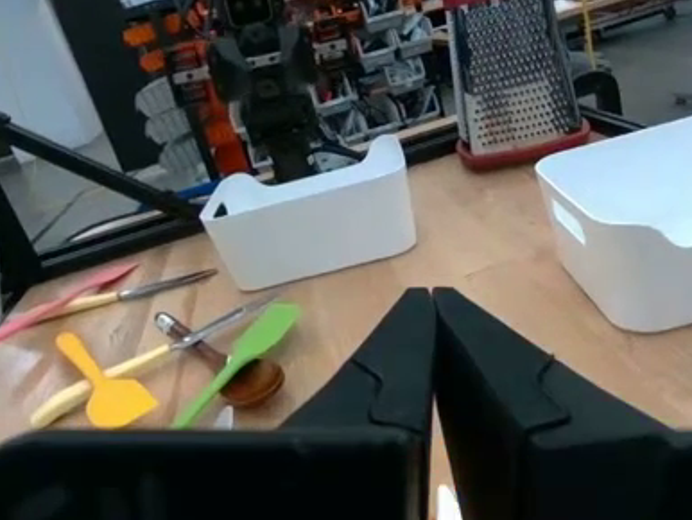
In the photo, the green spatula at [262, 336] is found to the left of the gripper.
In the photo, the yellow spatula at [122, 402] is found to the left of the gripper.
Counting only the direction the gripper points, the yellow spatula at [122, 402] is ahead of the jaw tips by 0.227 m.
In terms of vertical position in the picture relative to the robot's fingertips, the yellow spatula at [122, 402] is further down.
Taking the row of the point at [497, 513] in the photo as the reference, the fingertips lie above it.
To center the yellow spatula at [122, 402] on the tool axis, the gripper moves 0.179 m left and 0.203 m down.
